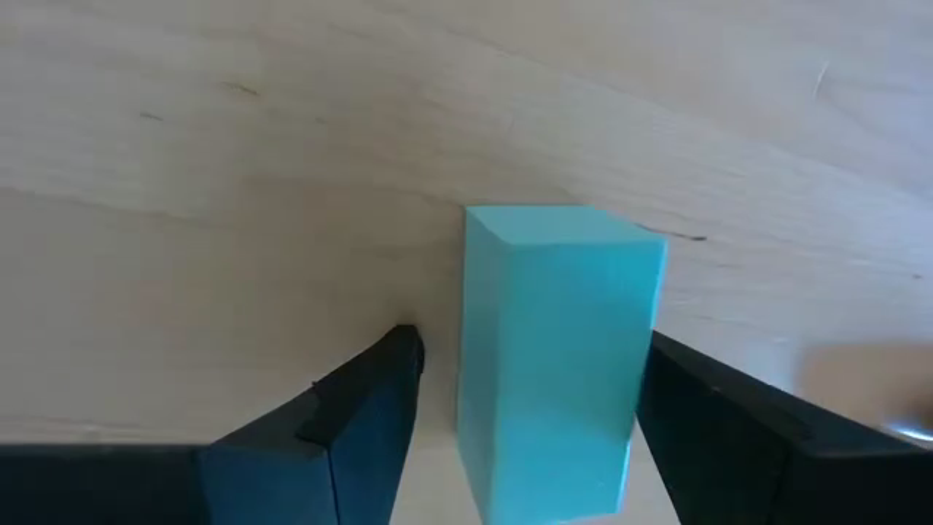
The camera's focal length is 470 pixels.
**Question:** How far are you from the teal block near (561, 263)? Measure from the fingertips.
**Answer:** about 3.7 cm

